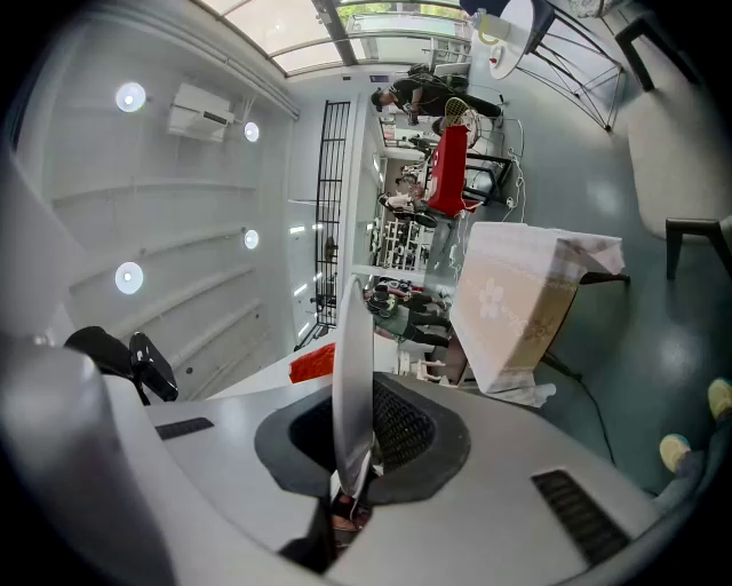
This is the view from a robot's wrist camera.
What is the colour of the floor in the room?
The floor is a greyish green-blue colour.
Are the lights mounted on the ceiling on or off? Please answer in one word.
On
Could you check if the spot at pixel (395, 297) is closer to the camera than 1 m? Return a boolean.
False
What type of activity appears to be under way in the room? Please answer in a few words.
People working around tables
